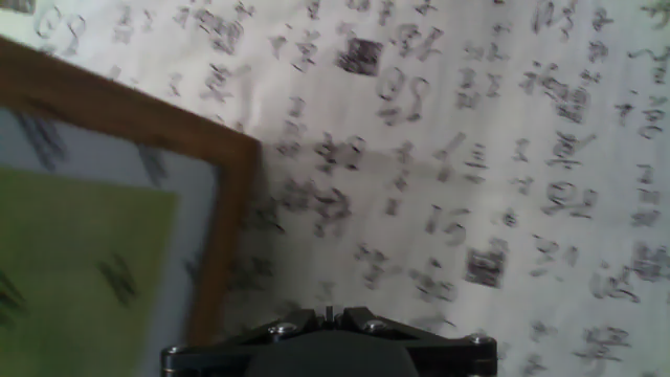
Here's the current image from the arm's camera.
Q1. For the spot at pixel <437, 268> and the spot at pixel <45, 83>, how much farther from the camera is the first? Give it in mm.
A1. 178

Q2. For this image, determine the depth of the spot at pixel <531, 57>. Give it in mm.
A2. 412

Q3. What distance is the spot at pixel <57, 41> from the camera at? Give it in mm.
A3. 417

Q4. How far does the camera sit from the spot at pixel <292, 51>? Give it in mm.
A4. 415

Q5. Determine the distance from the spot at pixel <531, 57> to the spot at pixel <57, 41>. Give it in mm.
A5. 415

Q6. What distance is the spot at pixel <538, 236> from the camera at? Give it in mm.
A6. 403

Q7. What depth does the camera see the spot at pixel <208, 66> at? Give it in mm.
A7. 415

